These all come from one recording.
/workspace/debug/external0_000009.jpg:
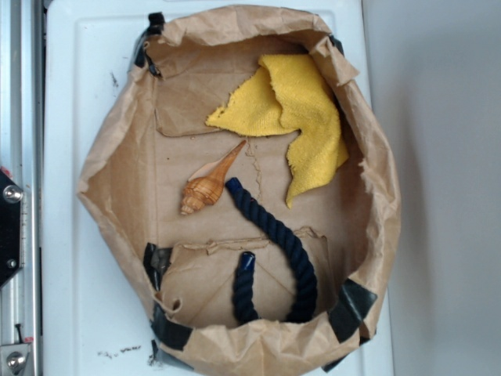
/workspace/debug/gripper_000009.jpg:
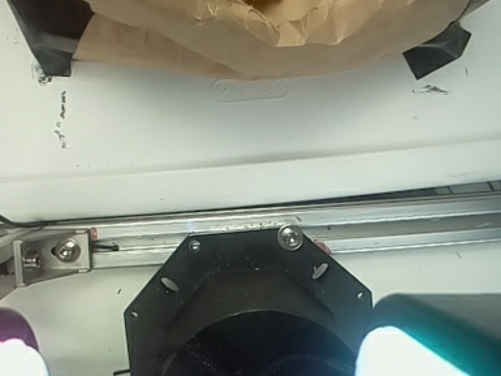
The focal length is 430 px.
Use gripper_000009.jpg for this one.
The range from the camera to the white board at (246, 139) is 0.290 m.
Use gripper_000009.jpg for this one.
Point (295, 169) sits 0.293 m from the camera.
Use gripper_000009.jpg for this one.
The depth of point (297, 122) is 0.292 m.
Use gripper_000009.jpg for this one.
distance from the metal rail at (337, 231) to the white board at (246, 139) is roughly 0.088 m
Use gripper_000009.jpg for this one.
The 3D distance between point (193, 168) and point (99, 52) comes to 0.104 m.
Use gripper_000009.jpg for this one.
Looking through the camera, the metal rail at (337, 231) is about 0.301 m away.
